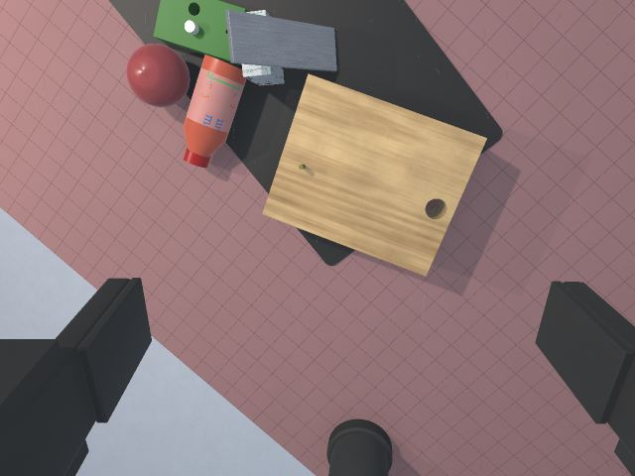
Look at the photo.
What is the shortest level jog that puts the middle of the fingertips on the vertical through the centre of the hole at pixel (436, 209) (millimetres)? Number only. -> 76
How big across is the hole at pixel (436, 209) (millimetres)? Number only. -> 22
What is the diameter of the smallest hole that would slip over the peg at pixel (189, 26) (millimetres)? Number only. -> 12
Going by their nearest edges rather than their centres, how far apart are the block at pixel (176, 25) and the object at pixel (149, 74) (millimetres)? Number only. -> 8
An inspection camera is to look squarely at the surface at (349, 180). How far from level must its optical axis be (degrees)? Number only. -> 90
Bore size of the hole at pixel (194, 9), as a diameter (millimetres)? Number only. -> 14
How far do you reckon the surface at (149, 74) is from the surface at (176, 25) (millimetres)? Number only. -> 78
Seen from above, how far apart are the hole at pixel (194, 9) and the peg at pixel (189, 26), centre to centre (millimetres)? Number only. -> 21
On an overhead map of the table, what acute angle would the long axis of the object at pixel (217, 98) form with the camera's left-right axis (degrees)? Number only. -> 68
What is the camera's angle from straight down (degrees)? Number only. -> 14
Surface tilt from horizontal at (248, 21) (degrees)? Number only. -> 49
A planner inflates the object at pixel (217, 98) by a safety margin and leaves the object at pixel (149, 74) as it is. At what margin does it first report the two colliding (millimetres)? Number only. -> 9
